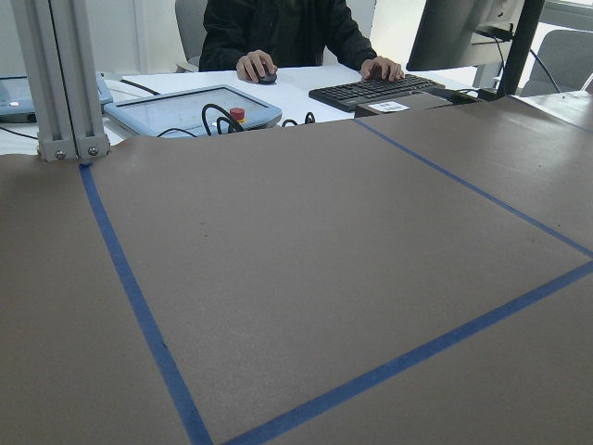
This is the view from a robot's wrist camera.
From the camera's point of view, how much farther is point [265, 228] than point [2, 378]? 6.1 inches
How long would a straight line from point [433, 232] to point [265, 228] be? 6.5 inches
Is point [195, 146] located more distant from the camera compared to point [97, 425]? yep
Based on this photo, what's the distance between point [195, 146] and point [2, 378]? 13.6 inches
Taking depth into account, what's the distance between point [97, 425] and point [586, 369]? 12.2 inches
